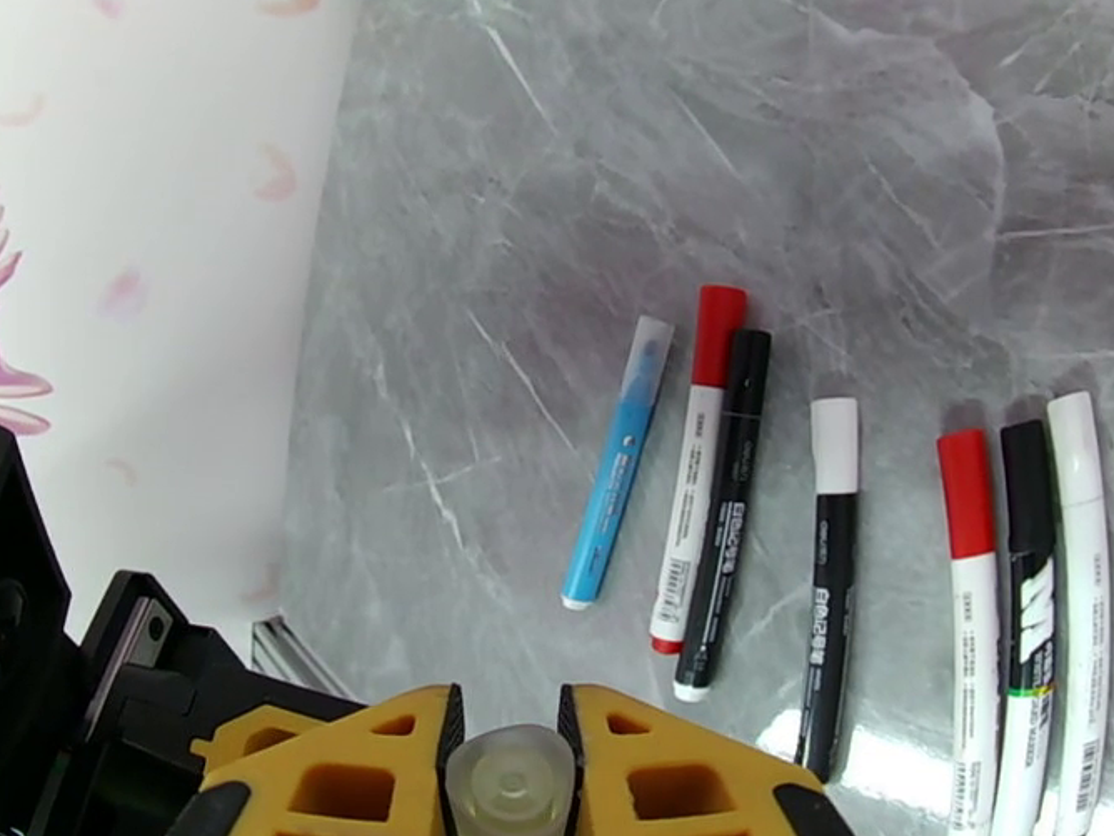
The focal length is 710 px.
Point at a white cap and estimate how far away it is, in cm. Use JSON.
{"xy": [832, 412], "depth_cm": 21.5}
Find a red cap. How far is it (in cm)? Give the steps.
Location: (722, 304)
Endpoints: (714, 385), (724, 286)
Apparent span = √((724 − 714)² + (385 − 286)²) = 100 px
True span ≈ 3.7 cm
Distance = focal length × true span / apparent span = 710 × 3.7 / 100 = 26.3 cm
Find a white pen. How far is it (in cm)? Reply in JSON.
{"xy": [1069, 412], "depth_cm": 14.7}
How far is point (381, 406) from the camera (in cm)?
48.7
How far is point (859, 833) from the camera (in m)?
0.184
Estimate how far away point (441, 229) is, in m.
0.446
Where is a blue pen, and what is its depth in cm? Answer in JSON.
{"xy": [652, 336], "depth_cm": 28.7}
